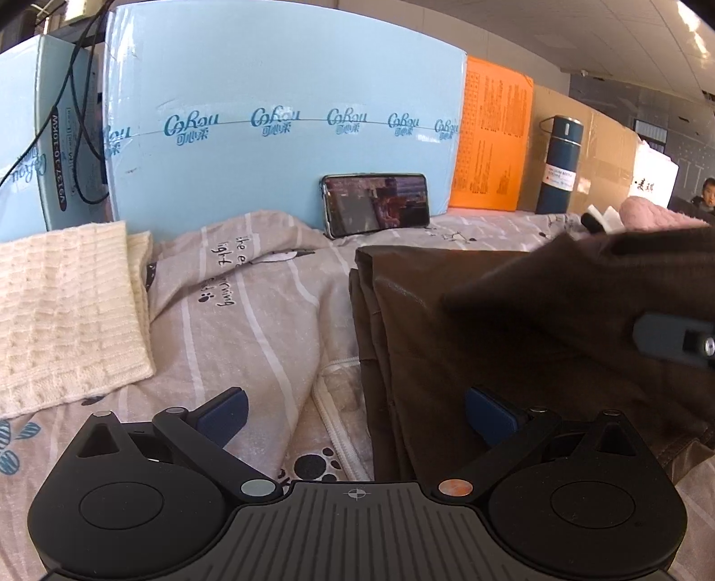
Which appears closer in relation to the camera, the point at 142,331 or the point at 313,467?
the point at 313,467

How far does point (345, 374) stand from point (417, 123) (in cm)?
35.9

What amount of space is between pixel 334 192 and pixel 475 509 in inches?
13.88

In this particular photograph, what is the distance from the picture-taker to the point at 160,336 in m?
0.194

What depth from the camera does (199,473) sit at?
6.3 centimetres

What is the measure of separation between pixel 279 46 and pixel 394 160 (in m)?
0.205

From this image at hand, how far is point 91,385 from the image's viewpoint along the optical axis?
13.8cm

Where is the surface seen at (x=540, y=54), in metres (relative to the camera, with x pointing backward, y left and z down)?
(-3.843, -2.941, -3.876)

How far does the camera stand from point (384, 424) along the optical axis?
0.472 feet

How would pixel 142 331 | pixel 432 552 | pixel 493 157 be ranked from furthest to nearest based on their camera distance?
pixel 493 157
pixel 142 331
pixel 432 552

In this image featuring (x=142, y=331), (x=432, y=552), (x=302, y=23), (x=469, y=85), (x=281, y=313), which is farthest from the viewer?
(x=469, y=85)

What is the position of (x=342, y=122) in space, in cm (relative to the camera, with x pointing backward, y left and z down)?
(-34.3, 1.6, -18.8)

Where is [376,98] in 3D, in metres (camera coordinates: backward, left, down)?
(-0.353, -0.022, -0.227)

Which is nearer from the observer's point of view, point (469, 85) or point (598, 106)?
point (469, 85)

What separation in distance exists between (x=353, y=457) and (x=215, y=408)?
0.068 meters

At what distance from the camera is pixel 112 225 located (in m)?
0.227

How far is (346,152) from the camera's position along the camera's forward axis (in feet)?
1.192

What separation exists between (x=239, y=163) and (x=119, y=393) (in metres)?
0.238

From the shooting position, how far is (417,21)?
327.8 centimetres

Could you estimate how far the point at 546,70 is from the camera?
13.465ft

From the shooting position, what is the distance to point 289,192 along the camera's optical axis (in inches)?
13.59

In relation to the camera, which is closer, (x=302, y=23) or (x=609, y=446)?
(x=609, y=446)

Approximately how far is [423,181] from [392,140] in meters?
0.074
